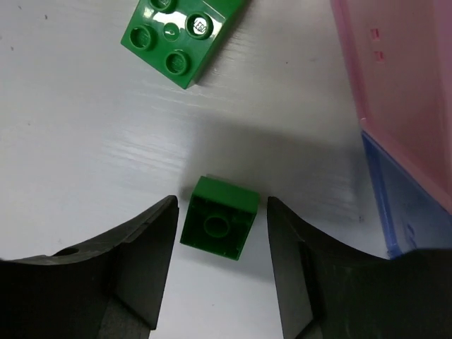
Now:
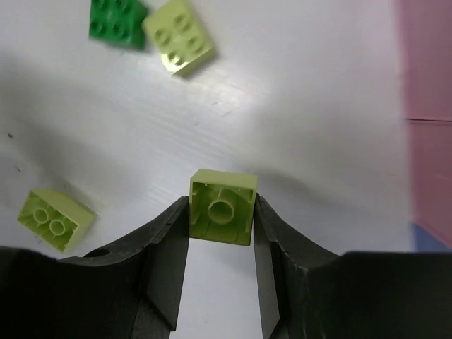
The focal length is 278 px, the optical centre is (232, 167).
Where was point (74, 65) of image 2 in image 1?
out of view
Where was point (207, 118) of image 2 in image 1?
[21, 35]
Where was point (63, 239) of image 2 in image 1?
out of view
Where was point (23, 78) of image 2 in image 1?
out of view
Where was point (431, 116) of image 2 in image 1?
out of view
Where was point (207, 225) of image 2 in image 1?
moved
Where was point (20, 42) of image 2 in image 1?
out of view
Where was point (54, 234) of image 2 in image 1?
out of view
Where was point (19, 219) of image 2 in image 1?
out of view
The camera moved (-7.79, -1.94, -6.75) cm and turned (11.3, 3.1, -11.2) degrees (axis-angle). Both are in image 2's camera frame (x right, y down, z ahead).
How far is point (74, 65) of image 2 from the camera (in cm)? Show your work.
Same point in image 1: out of view, so can't triangulate
Depth by eye ≈ 21.0 cm
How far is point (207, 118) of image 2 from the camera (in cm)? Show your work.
Same point in image 1: (21, 35)
Lens distortion: small
Without the rotation = (21, 35) rotated by (-11.3, -3.1, 11.2) degrees = (39, 56)
Disparity in x = 39 - 207 = -168 px
Pixels from centre = 39 - 232 = -193 px
Depth = (focal length * move right - pixels from centre * move ahead) / disparity = (278 * (-7.79) - (-193) * (-6.75)) / (-168) = (-2165.62 - 1302.75) / (-168) = -3468.37 / (-168) = 20.6 cm
